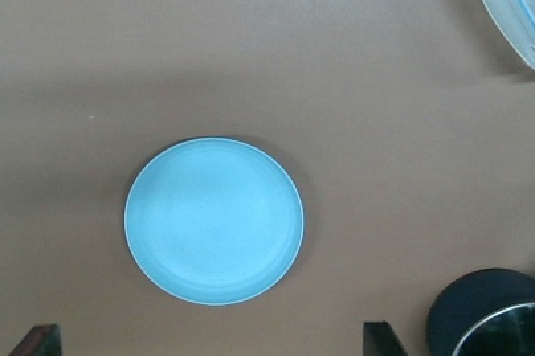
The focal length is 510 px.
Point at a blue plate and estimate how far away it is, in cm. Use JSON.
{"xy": [213, 220], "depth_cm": 59.4}
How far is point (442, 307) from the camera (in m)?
0.60
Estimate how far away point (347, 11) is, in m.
0.54
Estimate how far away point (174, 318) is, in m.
0.63
